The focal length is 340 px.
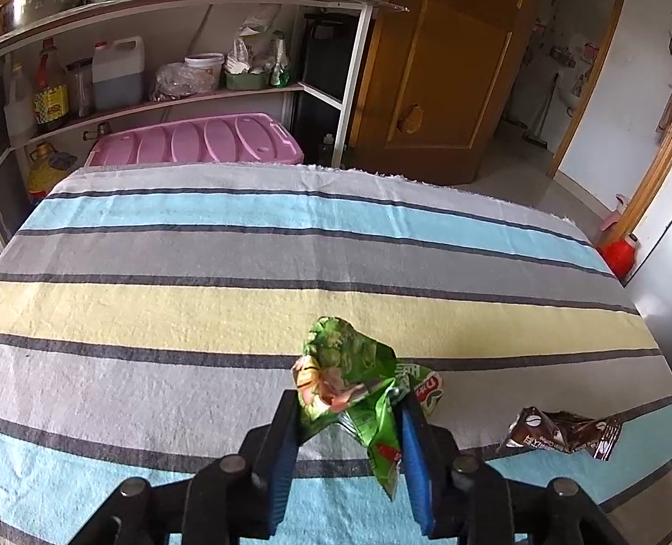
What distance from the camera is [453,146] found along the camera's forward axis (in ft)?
4.471

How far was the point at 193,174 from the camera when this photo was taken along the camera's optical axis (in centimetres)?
26.9

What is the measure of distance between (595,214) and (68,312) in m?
2.721

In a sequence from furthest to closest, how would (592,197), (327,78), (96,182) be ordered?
1. (592,197)
2. (327,78)
3. (96,182)

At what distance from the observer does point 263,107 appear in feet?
3.483

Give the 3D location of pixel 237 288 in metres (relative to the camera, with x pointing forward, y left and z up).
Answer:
(0.186, 0.055, -0.008)

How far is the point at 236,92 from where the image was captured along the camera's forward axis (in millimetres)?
925

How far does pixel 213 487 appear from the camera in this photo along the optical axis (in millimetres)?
63

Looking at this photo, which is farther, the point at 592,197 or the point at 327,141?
the point at 592,197

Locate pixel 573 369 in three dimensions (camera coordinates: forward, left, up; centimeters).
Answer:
(17.9, -15.7, -6.0)

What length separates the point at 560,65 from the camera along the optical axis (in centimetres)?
247.6

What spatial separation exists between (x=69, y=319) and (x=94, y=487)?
3.84 inches

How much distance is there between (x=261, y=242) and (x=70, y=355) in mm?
137

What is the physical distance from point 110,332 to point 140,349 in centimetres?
2.3

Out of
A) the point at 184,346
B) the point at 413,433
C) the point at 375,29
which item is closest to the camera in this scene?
the point at 413,433

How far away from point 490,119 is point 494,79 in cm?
21.4

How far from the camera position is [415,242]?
0.245 m

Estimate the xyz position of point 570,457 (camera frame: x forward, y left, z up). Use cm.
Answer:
(13.2, -12.9, -9.7)

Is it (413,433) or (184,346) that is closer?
(413,433)

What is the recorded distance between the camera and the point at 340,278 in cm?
20.5

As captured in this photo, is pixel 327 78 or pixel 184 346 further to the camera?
pixel 327 78

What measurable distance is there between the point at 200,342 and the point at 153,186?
0.167 m

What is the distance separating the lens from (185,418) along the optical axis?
0.414ft
